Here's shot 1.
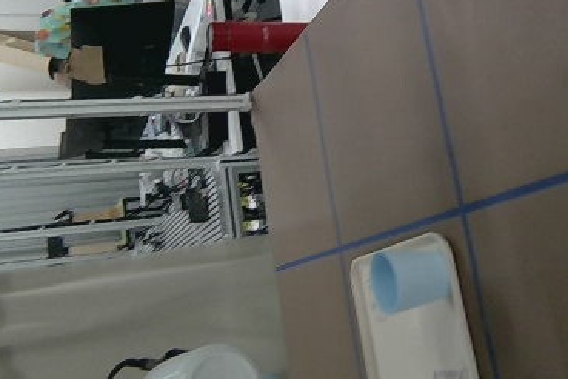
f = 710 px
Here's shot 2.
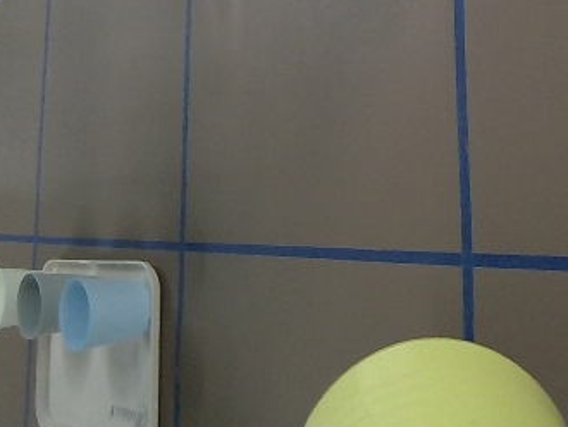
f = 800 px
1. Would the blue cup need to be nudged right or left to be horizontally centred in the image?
right
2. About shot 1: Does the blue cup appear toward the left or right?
right
